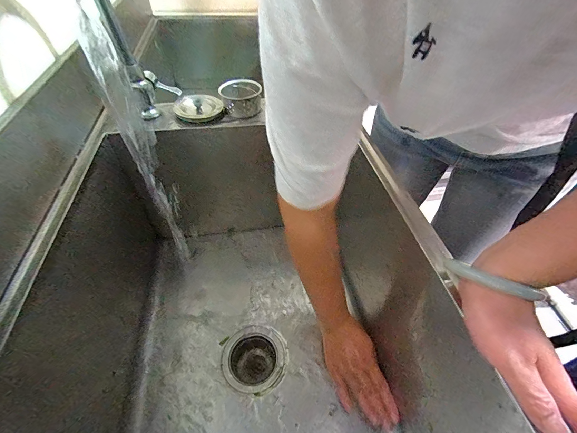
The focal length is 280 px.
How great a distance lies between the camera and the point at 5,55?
0.317 metres

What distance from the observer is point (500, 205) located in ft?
1.630

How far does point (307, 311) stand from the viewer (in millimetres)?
540

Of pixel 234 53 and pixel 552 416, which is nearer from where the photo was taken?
pixel 552 416

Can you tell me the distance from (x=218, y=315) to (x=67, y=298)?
24.2cm

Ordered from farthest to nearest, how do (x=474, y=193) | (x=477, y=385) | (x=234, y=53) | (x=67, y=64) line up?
(x=234, y=53)
(x=474, y=193)
(x=67, y=64)
(x=477, y=385)

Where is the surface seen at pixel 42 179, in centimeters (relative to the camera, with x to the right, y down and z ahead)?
(-28.5, -4.3, 32.5)

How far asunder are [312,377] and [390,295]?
192 mm

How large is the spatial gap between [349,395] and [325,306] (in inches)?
5.73

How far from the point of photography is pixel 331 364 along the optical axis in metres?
0.462

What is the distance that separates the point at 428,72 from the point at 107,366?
1.893 ft

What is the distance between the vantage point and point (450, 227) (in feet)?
1.859

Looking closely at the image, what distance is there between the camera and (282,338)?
50.4 centimetres

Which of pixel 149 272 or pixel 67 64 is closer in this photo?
pixel 67 64

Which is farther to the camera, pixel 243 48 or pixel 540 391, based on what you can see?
pixel 243 48

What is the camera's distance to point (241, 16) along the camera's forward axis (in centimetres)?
93.8

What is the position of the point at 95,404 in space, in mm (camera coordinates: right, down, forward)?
(-283, 276, 405)

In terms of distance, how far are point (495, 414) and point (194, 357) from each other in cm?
43.4

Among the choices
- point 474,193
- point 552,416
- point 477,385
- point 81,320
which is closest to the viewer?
point 552,416

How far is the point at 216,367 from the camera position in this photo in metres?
0.474

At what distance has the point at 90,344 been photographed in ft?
1.472

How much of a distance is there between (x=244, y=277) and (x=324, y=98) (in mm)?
445

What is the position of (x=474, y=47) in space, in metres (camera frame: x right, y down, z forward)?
(0.125, -0.113, 0.183)
